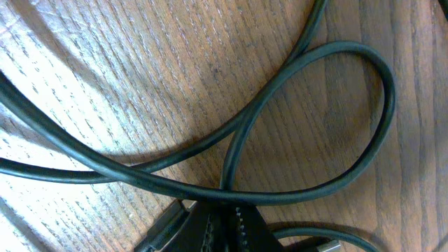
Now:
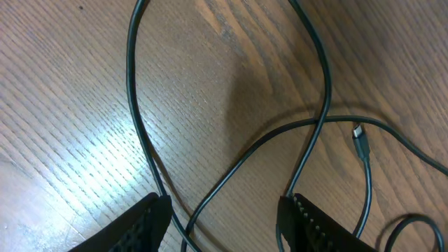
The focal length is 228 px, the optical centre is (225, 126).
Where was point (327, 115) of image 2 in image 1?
out of view
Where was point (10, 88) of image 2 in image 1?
out of view
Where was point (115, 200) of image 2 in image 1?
out of view
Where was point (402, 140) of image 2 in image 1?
out of view
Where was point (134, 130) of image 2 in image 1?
out of view
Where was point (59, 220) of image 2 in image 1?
out of view
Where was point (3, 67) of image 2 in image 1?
out of view
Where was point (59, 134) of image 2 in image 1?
out of view
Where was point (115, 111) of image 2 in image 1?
out of view
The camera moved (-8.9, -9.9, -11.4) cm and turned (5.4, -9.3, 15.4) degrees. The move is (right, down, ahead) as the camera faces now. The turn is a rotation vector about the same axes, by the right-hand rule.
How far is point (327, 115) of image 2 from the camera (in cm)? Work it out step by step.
Match in image 1: out of view, so can't triangulate
Depth ≈ 18.6 cm
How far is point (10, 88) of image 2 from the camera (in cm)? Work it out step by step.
Match in image 1: out of view, so can't triangulate
Depth ≈ 16.3 cm
